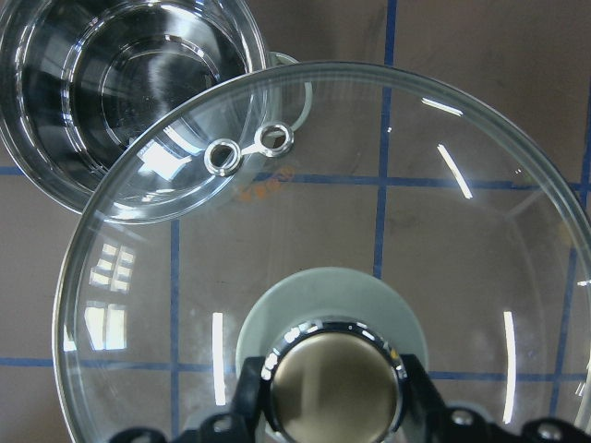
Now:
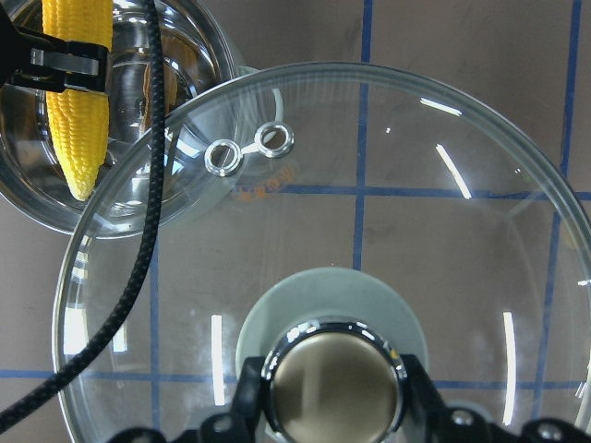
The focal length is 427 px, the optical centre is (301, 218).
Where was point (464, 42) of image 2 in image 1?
[488, 33]
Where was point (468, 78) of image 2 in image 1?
[492, 69]
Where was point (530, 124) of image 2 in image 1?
[553, 115]
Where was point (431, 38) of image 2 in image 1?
[456, 28]
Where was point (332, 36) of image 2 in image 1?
[356, 25]
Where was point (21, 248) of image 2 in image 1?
[41, 236]
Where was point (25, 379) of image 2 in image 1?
[43, 368]
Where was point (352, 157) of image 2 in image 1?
[377, 146]
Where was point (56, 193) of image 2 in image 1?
[83, 179]
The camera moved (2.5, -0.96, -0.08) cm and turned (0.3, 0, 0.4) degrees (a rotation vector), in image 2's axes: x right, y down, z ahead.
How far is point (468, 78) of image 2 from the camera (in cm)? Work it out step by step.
Same point in image 1: (492, 69)
Lens distortion: small
Corrected for the turn = (492, 69) rotated by (-0.3, 0, -0.4) degrees = (491, 70)
Shift in x = 491 - 468 = 23 px
Pixels from centre = 491 - 301 = 190 px
Depth = (focal length * move right - pixels from centre * move ahead) / shift = (427 * 2.5 - 190 * (-0.08)) / 23 = (1067.5 - (-15.2)) / 23 = 1082.7 / 23 = 47.1 cm
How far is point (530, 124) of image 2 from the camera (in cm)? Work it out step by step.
Same point in image 1: (553, 115)
Lens distortion: small
Corrected for the turn = (553, 115) rotated by (-0.3, 0, -0.4) degrees = (552, 116)
Shift in x = 552 - 530 = 22 px
Pixels from centre = 552 - 301 = 251 px
Depth = (focal length * move right - pixels from centre * move ahead) / shift = (427 * 2.5 - 251 * (-0.08)) / 22 = (1067.5 - (-20.08)) / 22 = 1087.58 / 22 = 49.4 cm
